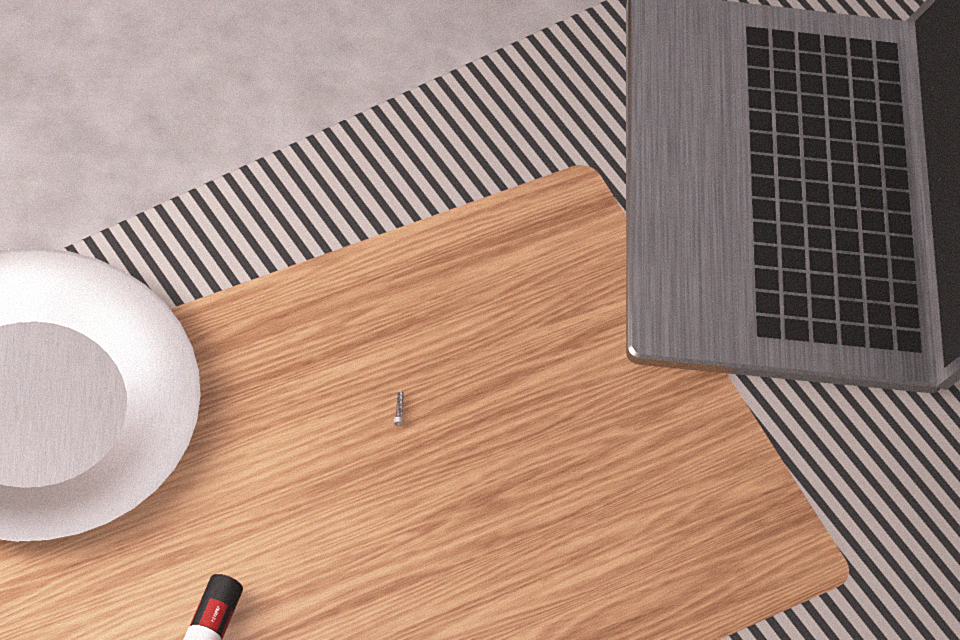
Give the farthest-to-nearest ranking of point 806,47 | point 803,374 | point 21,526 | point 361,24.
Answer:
point 361,24 > point 806,47 > point 803,374 > point 21,526

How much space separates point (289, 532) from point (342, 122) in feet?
1.04

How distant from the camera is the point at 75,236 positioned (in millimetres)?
2456

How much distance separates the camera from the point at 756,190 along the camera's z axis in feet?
5.33

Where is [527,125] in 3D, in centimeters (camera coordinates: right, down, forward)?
(3.3, -13.5, 164.7)

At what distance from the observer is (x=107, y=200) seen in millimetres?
2485

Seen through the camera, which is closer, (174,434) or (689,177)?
(174,434)

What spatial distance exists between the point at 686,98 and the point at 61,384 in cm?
48.4

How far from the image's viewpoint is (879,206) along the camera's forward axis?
1.63 m

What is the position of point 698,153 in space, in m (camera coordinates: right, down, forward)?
(0.151, -0.115, 1.638)

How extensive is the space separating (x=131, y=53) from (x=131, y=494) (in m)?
1.24

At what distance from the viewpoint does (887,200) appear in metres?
1.64

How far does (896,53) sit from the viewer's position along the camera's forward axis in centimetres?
170.8

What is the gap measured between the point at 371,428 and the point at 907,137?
45.1 cm

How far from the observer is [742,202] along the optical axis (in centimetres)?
162.0

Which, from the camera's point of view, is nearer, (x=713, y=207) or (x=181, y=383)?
(x=181, y=383)

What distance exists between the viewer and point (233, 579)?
141.0 cm
